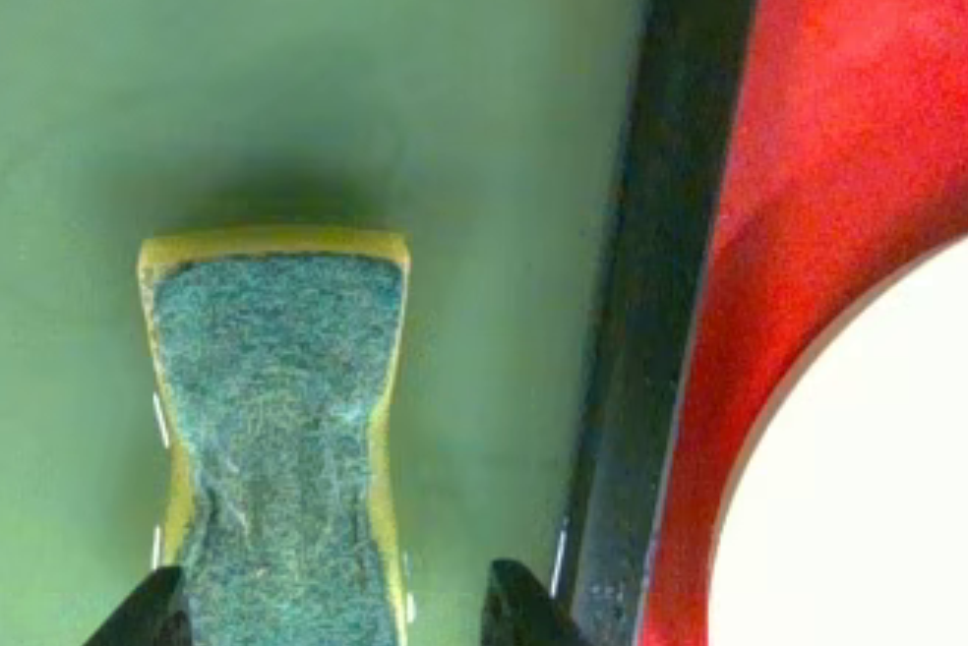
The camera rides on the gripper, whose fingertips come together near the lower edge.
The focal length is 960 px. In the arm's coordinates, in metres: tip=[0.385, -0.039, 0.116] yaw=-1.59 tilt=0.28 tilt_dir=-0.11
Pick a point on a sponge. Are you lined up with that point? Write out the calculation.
Sponge: at (272, 299)
Spot straight below the gripper: (331, 354)
Gap right in the image: about -0.011 m
Gap up in the image: about 0.011 m
Image right, in the arm's axes = (cos(yaw), sin(yaw)) = (cos(-1.59), sin(-1.59)) = (-0.019, -1.000)
Image up, in the arm's axes = (-sin(yaw), cos(yaw)) = (1.000, -0.019)
Move = gap right * image right + gap up * image up = -0.011 * (-0.019, -1.000) + 0.011 * (1.000, -0.019) = (0.011, 0.011) m
New position = tip + move = (0.385, -0.039) + (0.011, 0.011) = (0.396, -0.028) m
Distance to move = sqrt(0.011^2 + 0.011^2) = 0.016 m
Lined up (within 0.02 m)? 0.016 < 0.02, so yes
